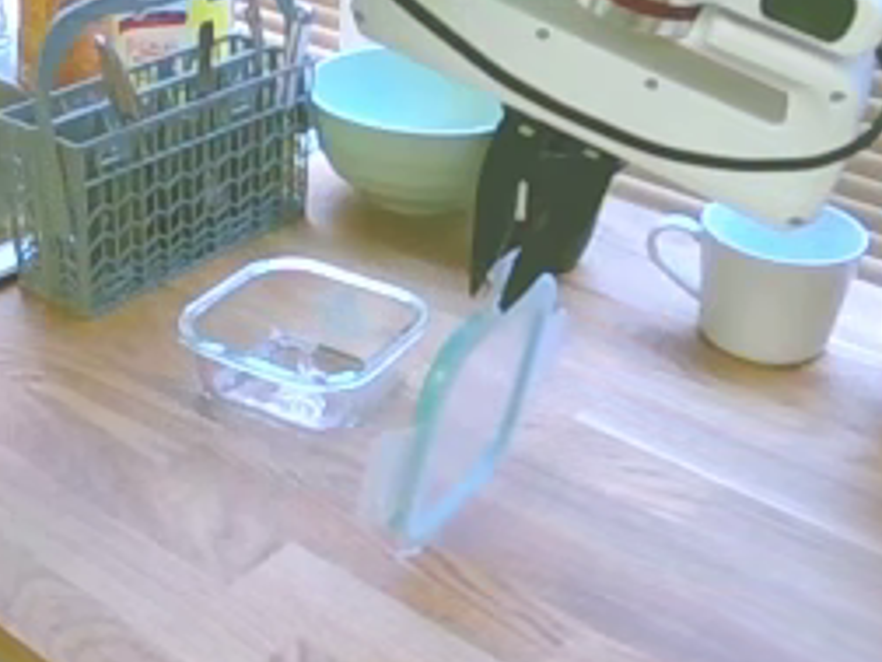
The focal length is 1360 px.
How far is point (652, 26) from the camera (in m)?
0.49
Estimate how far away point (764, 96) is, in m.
0.49
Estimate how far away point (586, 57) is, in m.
0.51
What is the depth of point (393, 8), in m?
0.53
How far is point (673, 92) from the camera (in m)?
0.50
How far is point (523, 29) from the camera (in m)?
0.51
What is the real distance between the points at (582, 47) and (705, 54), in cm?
4.4
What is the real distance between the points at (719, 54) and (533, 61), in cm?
6.8
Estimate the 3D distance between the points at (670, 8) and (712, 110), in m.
0.04
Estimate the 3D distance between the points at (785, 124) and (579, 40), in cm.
8.0
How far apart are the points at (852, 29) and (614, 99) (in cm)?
9.1
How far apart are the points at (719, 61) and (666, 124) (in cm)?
3.0
